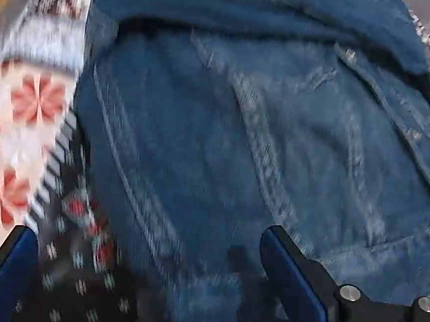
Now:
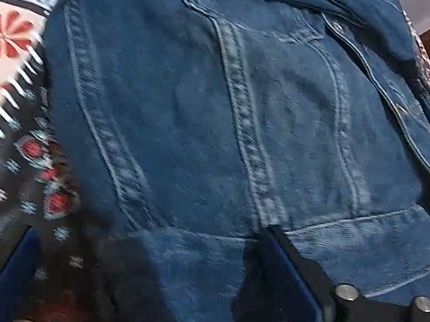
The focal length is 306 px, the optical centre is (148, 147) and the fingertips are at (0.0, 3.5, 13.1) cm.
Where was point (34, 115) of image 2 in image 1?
[75, 174]
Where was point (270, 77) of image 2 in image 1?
[287, 127]
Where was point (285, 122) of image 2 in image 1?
[302, 168]
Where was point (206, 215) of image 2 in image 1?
[234, 260]
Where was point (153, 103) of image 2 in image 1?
[183, 162]
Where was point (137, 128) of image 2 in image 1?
[169, 187]
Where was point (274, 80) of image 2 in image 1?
[291, 129]
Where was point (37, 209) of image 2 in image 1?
[86, 260]
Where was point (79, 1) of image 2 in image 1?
[106, 63]
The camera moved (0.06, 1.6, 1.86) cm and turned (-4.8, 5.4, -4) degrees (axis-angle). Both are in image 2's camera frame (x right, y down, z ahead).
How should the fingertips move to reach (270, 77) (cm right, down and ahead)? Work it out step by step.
Same point in image 1: (287, 127)
Lens distortion: too large to triangulate
Estimated depth ≈ 15.0 cm
Right of the camera ≈ 6.5 cm
Down from the camera ≈ -3.7 cm
From the fingertips = (right, down, depth) − fingertips = (6.5, -3.7, 15.0) − (0.0, 3.5, 13.1) = (6.5, -7.2, 1.9) cm
Between the fingers? no
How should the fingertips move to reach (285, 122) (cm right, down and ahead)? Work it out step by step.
Same point in image 1: (302, 168)
Lens distortion: too large to triangulate
Estimated depth ≈ 14.3 cm
Right of the camera ≈ 6.9 cm
Down from the camera ≈ -1.3 cm
From the fingertips = (right, down, depth) − fingertips = (6.9, -1.3, 14.3) − (0.0, 3.5, 13.1) = (6.9, -4.8, 1.2) cm
Between the fingers? no
